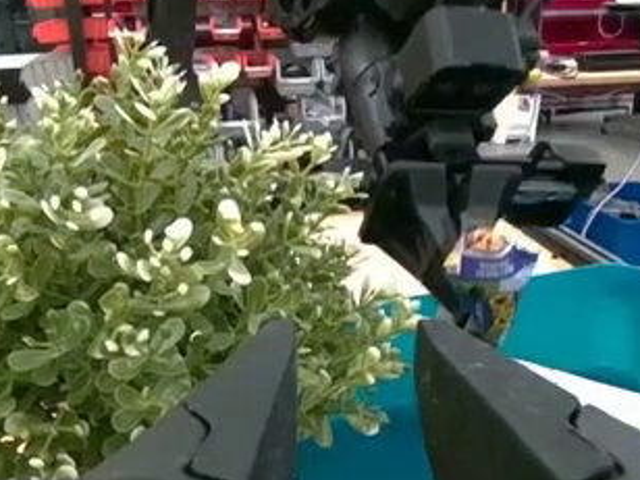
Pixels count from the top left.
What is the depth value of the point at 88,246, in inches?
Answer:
about 6.5 inches
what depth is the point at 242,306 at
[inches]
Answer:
about 7.0 inches
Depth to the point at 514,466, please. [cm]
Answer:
about 7.1 centimeters
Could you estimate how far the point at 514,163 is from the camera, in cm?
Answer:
about 35.2 centimeters
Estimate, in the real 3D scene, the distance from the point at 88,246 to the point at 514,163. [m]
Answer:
about 0.249 meters
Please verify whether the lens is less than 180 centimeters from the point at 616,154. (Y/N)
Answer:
N
